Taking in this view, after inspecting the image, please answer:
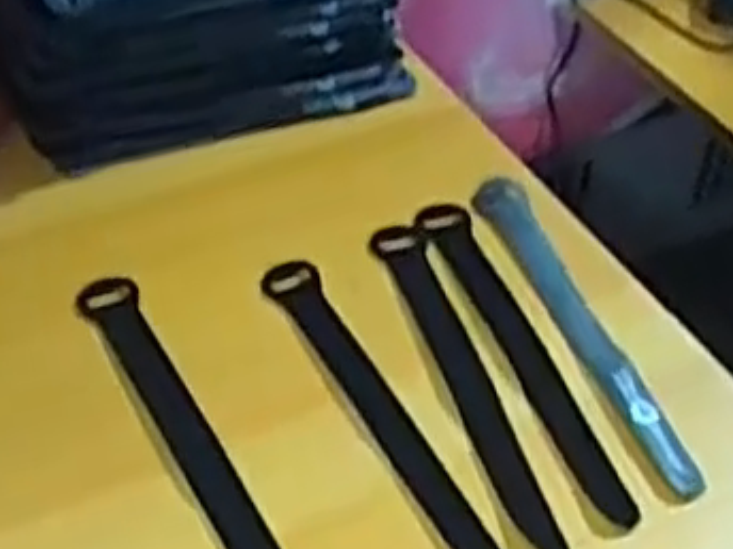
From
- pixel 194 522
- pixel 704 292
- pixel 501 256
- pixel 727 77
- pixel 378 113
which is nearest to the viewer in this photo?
pixel 194 522

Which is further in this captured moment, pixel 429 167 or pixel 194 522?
pixel 429 167

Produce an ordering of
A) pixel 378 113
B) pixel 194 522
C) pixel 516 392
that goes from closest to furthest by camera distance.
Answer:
pixel 194 522, pixel 516 392, pixel 378 113

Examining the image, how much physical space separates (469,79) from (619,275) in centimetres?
32.8

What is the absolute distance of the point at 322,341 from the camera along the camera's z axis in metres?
0.594

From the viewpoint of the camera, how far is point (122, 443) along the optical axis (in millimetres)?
543

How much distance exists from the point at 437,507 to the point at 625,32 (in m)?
0.434

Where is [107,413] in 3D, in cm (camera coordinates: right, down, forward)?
(-10.7, 5.8, 55.4)

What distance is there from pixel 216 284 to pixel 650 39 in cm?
37.9

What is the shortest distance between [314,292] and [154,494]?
13.1 cm

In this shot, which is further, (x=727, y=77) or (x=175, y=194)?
(x=727, y=77)

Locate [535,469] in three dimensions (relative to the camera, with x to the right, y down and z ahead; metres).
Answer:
(0.070, 0.080, 0.549)

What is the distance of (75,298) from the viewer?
0.598 m

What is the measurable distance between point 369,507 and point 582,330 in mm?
138

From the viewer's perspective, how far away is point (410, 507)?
52.8 cm

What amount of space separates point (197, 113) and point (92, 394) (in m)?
0.175

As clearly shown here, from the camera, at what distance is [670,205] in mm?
1315

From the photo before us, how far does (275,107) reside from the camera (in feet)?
2.305

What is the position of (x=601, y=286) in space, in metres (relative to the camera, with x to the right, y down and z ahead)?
(0.111, 0.006, 0.625)

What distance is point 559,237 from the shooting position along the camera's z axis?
64.8 centimetres

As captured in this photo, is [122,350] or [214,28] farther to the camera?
[214,28]

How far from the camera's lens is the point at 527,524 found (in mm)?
527

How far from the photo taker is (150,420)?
553mm
